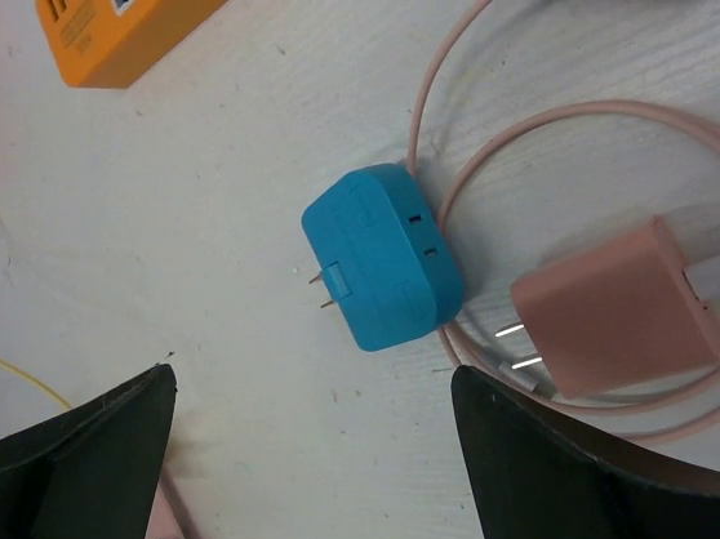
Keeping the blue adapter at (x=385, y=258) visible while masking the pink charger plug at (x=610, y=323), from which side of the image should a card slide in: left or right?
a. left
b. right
b
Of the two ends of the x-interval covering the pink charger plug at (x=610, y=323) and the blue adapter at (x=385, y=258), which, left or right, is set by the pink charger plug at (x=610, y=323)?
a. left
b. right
b
